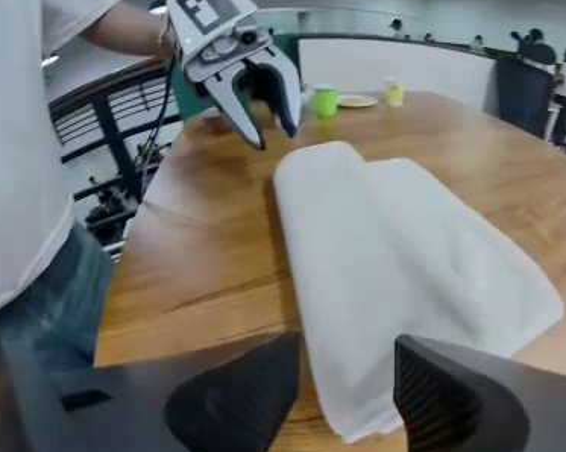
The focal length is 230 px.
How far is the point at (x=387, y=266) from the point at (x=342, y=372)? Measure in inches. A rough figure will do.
about 4 inches
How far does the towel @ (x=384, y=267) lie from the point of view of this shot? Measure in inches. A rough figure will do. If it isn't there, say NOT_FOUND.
about 7 inches
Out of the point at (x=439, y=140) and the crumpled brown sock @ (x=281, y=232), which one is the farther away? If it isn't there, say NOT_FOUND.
NOT_FOUND
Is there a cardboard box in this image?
no
